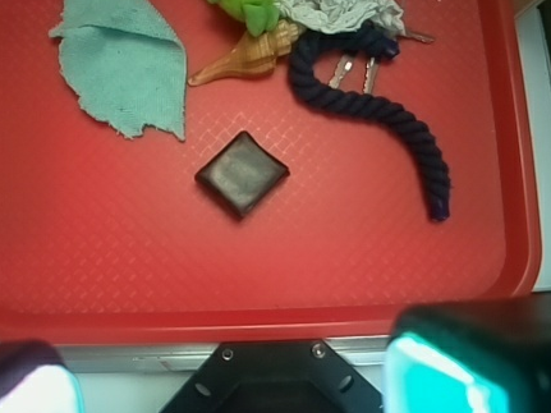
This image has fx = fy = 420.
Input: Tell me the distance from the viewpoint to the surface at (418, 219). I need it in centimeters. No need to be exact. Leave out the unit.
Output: 29
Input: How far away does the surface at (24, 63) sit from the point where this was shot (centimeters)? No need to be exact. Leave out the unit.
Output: 28
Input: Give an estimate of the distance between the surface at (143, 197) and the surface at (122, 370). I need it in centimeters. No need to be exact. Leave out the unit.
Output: 12
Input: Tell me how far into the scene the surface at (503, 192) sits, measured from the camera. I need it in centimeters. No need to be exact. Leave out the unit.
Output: 30
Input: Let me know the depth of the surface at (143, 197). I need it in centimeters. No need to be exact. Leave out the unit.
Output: 28
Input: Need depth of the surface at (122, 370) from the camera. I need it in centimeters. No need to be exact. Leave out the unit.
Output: 27
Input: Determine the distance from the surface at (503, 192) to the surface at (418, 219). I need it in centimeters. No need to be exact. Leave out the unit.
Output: 7
